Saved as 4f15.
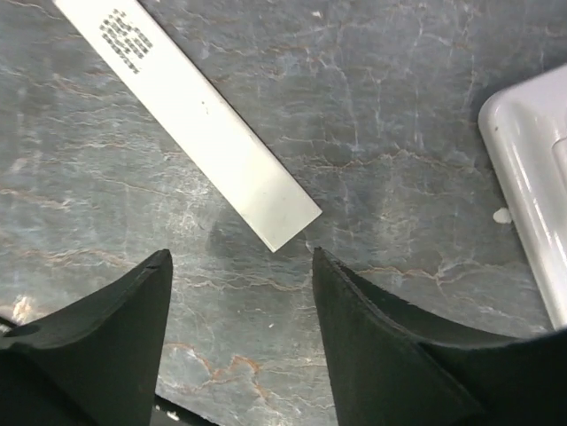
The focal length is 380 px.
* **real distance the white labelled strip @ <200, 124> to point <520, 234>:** 5.5 inches
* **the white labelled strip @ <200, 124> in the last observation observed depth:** 6.6 inches
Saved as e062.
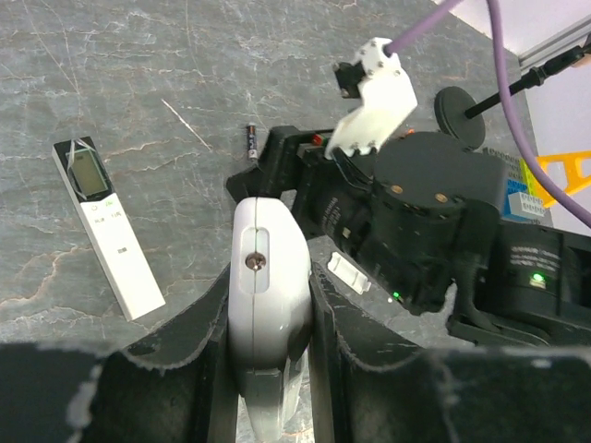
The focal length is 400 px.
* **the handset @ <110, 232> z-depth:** 12.1 inches
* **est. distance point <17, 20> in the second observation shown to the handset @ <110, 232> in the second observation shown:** 8.1 inches
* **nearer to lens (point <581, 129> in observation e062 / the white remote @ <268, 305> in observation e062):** The white remote @ <268, 305> in observation e062
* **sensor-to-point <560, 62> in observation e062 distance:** 21.3 inches
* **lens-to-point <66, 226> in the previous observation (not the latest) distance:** 7.2 inches
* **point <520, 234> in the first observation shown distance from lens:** 6.3 inches
